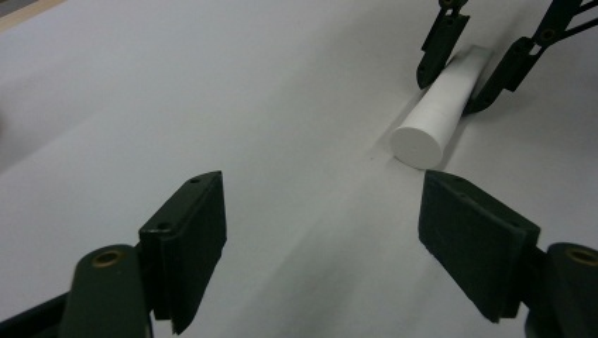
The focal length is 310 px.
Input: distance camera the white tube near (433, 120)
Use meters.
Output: 0.15 meters
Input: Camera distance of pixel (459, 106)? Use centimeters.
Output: 16 centimeters
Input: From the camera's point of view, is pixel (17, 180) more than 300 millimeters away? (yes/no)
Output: no
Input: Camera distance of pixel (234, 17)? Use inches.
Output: 11 inches
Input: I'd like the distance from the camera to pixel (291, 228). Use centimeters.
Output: 15 centimeters
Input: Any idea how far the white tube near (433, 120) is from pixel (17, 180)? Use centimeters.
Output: 24 centimeters
